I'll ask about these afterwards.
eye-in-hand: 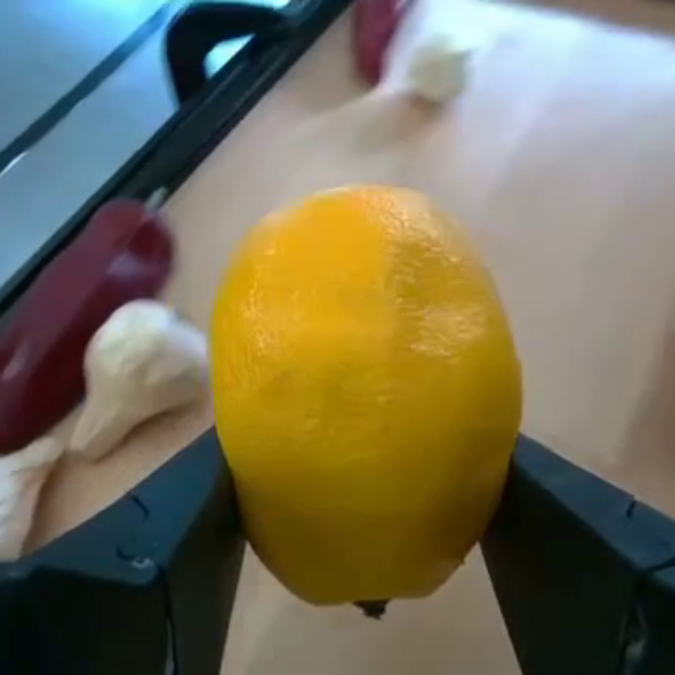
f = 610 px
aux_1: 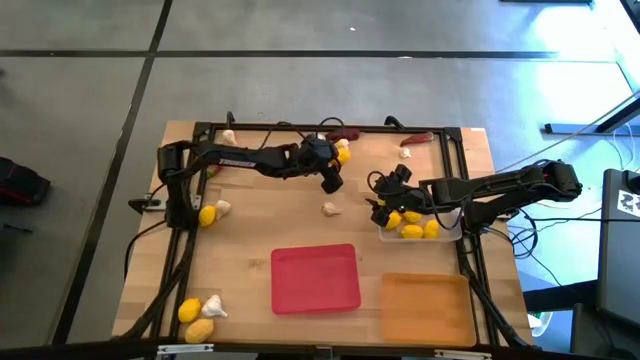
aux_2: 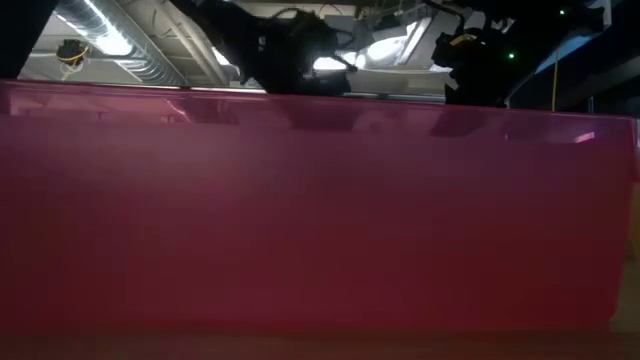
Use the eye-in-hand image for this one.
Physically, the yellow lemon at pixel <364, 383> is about 6.1 cm in length.
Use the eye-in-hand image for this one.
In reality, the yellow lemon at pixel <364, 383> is 4.3 cm wide.
